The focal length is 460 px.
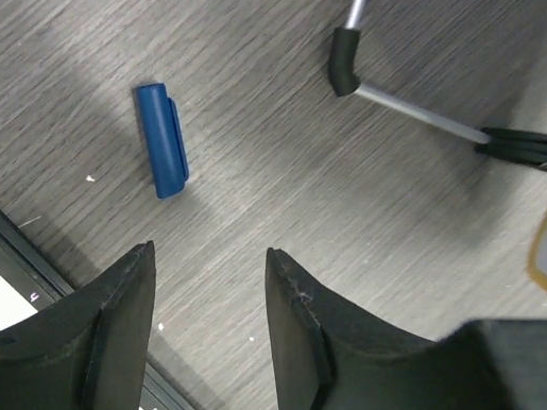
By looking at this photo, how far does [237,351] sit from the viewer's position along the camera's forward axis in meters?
0.218

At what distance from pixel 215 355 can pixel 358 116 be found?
127mm

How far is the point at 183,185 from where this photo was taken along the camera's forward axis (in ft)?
0.570

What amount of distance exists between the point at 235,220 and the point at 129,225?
0.149 feet

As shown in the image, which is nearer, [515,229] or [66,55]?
[66,55]

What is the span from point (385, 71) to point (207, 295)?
0.126 m

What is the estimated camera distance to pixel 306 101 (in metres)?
0.196

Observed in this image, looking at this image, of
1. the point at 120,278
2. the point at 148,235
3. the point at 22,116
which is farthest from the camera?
the point at 148,235

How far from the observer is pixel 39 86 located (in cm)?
15.1

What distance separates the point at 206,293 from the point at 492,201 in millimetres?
161

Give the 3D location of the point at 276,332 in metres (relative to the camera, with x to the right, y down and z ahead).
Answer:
(0.000, 0.033, 0.120)

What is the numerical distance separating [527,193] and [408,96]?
10.2cm

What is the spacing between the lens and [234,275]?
0.674 ft

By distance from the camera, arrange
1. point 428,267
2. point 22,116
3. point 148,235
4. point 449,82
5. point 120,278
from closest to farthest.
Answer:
point 120,278 → point 22,116 → point 148,235 → point 449,82 → point 428,267

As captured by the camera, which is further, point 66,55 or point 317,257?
point 317,257

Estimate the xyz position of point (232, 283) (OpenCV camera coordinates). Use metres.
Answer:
(-0.019, 0.035, 0.206)

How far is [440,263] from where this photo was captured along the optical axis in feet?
0.840

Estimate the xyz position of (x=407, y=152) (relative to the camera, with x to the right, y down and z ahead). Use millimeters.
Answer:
(62, -25, 226)

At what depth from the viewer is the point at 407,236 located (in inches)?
9.48

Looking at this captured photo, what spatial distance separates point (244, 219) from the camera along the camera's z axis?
0.200 metres

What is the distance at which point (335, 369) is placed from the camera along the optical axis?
66 millimetres

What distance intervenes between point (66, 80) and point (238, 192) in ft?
0.265

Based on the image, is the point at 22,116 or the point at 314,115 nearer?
the point at 22,116
